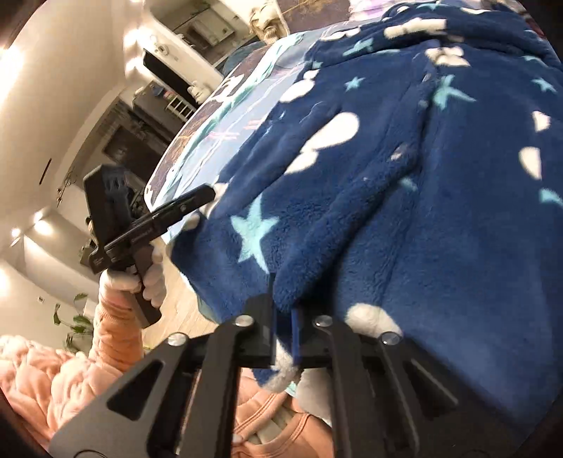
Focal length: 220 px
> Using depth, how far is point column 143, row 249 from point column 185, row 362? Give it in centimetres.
Estimated: 22.6 centimeters.
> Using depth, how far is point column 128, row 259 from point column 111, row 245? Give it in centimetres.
Estimated: 4.0 centimeters.
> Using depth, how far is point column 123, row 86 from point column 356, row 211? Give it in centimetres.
Estimated: 542.5 centimeters.
